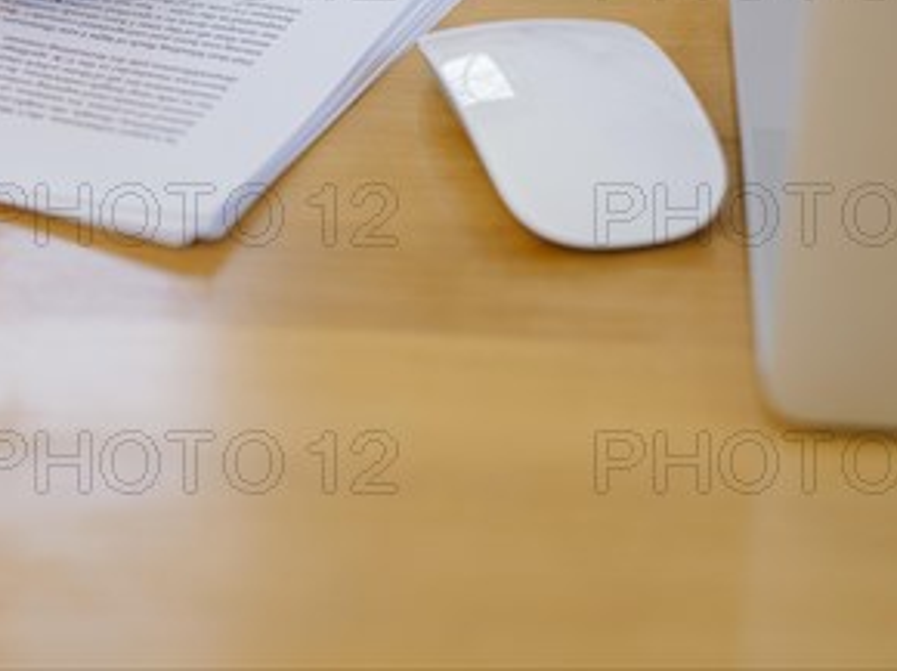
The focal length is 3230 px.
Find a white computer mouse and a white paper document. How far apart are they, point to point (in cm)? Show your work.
White computer mouse: pixel (583, 131), depth ≈ 82.0 cm
White paper document: pixel (97, 66), depth ≈ 85.8 cm
Gap in the image plane ≈ 12.6 cm
Depth gap = 85.8 - 82.0 = 3.8 cm
Distance = √(gap in the image plane² + depth gap²) = √(12.6² + 3.8²) = 13.2 cm
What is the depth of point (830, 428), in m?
0.744
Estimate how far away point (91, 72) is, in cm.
85.5
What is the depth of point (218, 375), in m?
0.762
